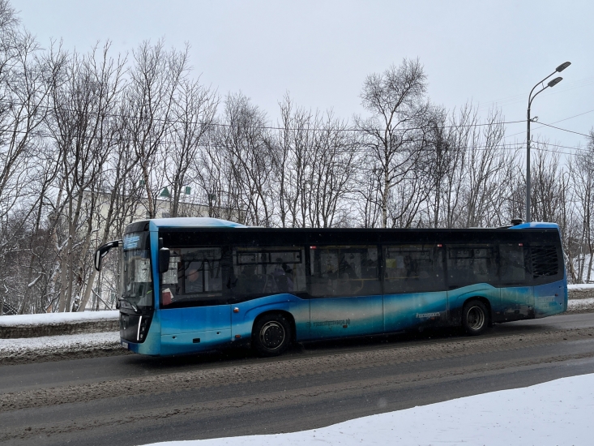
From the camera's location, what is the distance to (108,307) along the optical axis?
24844 mm

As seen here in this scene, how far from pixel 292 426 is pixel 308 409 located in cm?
81

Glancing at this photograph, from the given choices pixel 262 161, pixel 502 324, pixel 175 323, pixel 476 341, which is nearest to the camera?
pixel 175 323

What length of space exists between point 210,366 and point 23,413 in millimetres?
4037

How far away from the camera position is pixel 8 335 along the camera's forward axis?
43.9ft

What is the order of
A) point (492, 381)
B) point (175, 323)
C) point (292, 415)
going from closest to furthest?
1. point (292, 415)
2. point (492, 381)
3. point (175, 323)

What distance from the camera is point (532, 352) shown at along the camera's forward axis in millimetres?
11172

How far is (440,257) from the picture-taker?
44.9ft

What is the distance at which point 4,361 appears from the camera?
434 inches

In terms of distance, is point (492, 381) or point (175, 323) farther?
point (175, 323)

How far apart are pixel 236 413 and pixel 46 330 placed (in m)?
9.05

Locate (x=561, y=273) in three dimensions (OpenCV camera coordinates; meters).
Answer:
(7.97, 1.52, 15.43)

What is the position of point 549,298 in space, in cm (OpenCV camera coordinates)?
(743, 220, 1506)

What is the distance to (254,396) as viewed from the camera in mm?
7809

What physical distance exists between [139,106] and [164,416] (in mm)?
17540

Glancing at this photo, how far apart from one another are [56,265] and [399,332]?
54.4ft

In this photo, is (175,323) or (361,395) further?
(175,323)

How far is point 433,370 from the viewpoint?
9.50m

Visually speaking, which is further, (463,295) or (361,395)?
(463,295)

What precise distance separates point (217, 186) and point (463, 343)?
57.1 ft

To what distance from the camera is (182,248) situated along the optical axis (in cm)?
1065

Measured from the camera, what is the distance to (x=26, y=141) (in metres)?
20.3

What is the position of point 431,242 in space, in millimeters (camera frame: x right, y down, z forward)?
(3576, 528, 13633)
